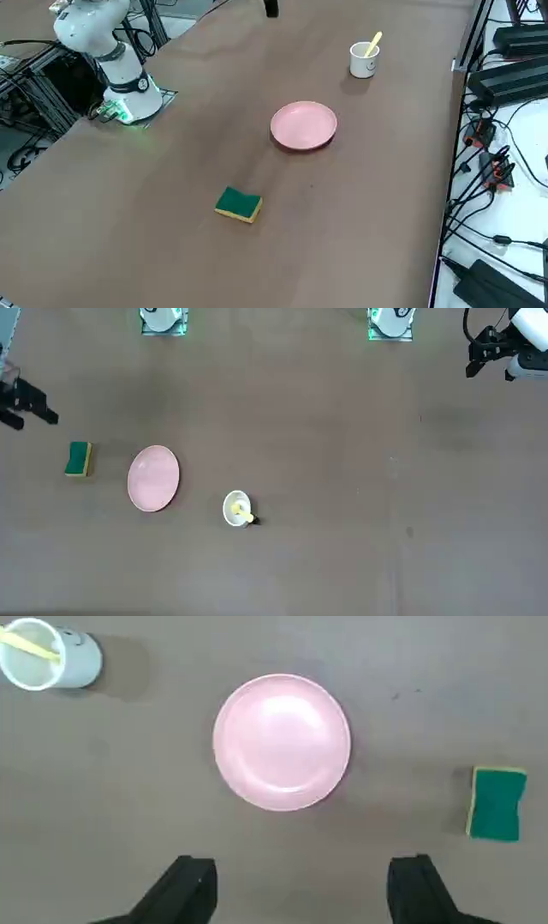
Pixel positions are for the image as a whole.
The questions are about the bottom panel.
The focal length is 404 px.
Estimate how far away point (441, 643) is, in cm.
56.7
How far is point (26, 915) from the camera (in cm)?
67.2
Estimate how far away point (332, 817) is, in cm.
60.8
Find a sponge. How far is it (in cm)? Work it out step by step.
Position in the image: (496, 802)
Edges: (492, 840), (500, 767)
Apparent span = sqrt((500 - 492)^2 + (840 - 767)^2) = 73 px
True span: about 10.4 cm
Distance from the camera = focal length * true span / apparent span = 404 * 10.4 / 73 = 57.6 cm
